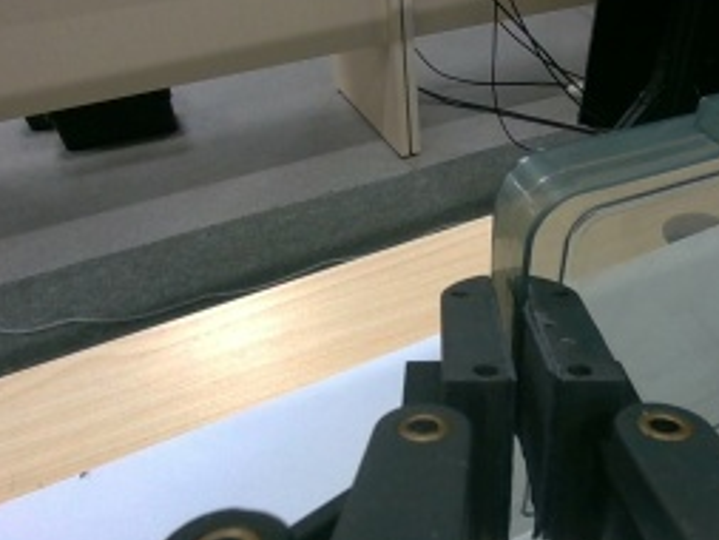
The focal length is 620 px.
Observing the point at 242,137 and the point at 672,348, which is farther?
the point at 242,137

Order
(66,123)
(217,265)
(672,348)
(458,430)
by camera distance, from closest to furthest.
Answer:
(458,430)
(672,348)
(217,265)
(66,123)

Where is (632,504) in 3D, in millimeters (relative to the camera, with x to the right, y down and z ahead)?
(29, 25, 61)

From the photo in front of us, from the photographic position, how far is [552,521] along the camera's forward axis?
77 millimetres

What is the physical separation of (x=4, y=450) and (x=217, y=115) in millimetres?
1887

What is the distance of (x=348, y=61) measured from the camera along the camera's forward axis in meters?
1.90

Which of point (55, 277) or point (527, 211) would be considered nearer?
point (527, 211)

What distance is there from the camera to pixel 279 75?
2.28 m

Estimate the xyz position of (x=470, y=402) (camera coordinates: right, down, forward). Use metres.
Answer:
(0.014, 0.017, 0.077)

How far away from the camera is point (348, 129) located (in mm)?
1914

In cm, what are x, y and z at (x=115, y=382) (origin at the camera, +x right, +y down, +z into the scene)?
(-11.9, 5.6, 32.5)

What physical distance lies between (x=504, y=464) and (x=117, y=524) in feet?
0.68

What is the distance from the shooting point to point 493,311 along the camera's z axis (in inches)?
3.72

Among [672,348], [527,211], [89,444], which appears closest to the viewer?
[527,211]

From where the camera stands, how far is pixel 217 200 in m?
1.67

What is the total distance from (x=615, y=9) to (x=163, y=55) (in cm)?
96.9

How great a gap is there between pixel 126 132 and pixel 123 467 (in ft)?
6.20

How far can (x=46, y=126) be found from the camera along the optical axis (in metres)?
2.08

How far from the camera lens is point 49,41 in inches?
52.06

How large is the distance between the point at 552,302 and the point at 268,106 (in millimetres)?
2097

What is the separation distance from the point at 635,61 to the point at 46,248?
4.661ft

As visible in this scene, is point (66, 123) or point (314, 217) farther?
point (66, 123)

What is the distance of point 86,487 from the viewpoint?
25.5 cm
